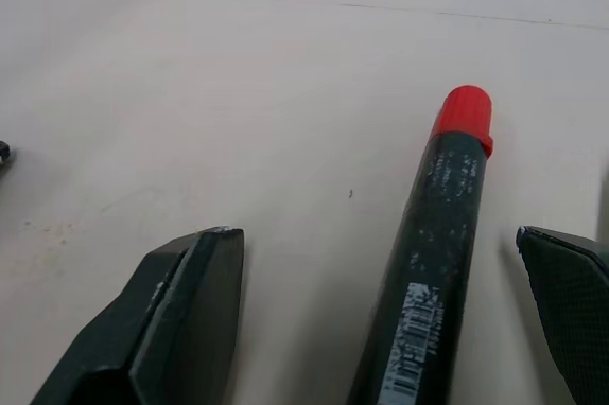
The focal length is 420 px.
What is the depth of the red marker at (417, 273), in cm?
8.6
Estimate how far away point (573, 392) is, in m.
0.076
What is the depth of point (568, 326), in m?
0.077
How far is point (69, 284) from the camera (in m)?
0.108
